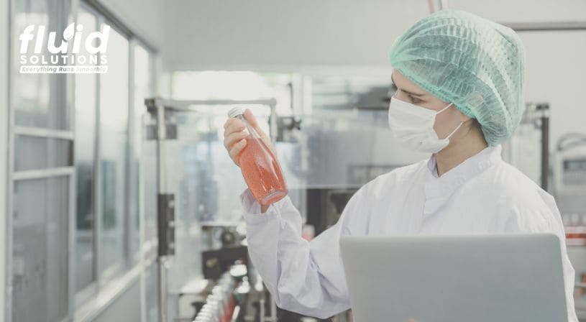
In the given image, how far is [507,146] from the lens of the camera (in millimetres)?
3355

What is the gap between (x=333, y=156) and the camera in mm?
3125

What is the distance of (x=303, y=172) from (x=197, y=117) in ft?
2.29

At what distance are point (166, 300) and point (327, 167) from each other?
123 centimetres

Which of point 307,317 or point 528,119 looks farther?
point 528,119

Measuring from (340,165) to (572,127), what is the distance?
2.15 meters

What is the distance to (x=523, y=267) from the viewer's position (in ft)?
2.03

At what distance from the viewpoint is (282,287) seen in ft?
3.48

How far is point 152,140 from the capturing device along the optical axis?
7.55ft

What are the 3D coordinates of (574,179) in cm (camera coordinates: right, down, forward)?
(191, 12, 364)

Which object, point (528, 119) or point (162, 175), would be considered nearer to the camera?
point (162, 175)

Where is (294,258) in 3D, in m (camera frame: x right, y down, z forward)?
(0.00, 0.19, 1.07)

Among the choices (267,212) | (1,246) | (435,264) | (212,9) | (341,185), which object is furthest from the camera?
(212,9)

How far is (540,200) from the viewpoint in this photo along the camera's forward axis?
3.15 feet

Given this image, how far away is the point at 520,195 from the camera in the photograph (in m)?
0.95

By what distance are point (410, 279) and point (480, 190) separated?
0.43 m

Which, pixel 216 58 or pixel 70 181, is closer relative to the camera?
pixel 70 181

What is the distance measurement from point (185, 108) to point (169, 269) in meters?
0.72

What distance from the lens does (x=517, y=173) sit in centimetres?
103

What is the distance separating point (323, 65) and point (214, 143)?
173cm

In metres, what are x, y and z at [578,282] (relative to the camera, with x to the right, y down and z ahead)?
(1.85, 0.79, 3.49)

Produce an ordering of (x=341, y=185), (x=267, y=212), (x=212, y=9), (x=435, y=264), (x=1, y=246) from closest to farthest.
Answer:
(x=435, y=264)
(x=267, y=212)
(x=1, y=246)
(x=341, y=185)
(x=212, y=9)

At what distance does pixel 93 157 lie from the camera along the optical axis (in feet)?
9.02
